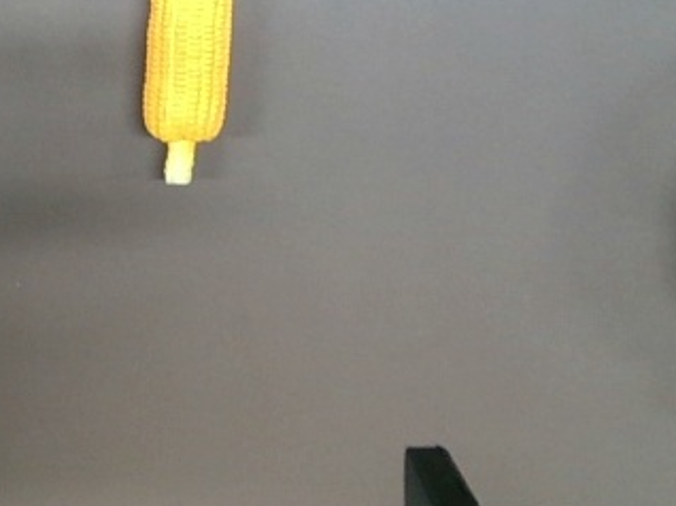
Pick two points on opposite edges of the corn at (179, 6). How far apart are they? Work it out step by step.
Real span ~ 4.6 cm
Opposite edges: (151, 5), (230, 10)
Span in the image = sqrt((230 - 151)**2 + (10 - 5)**2) = 79 px
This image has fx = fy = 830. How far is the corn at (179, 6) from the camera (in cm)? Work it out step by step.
Depth = focal length * real span / span in the image = 830 * 4.6 / 79 = 48.3 cm
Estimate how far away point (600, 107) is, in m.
0.53
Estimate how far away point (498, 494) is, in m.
0.60
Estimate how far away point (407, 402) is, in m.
0.59
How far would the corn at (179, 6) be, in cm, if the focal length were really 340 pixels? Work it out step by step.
Depth = focal length * real span / span in the image = 340 * 4.6 / 79 = 19.8 cm
